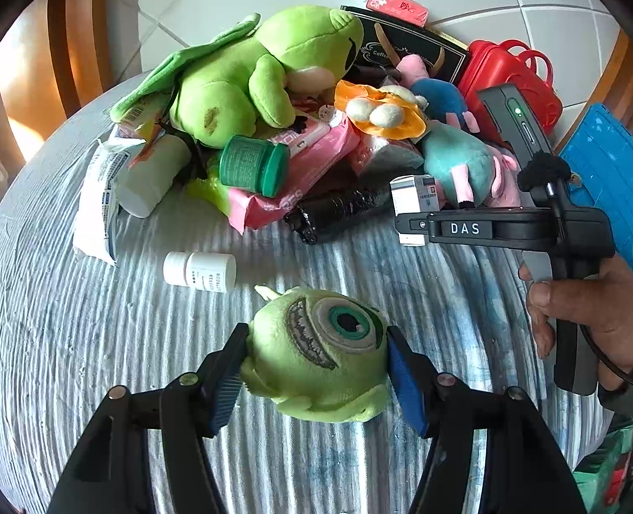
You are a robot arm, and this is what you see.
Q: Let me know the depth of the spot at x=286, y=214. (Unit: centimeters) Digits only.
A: 19.7
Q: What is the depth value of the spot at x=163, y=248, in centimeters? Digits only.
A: 18.9
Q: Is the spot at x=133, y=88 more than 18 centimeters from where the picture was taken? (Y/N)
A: Y
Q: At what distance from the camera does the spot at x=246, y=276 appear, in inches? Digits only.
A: 7.6
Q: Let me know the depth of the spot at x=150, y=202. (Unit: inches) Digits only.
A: 7.6
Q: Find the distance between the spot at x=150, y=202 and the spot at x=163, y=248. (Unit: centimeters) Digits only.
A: 4.7
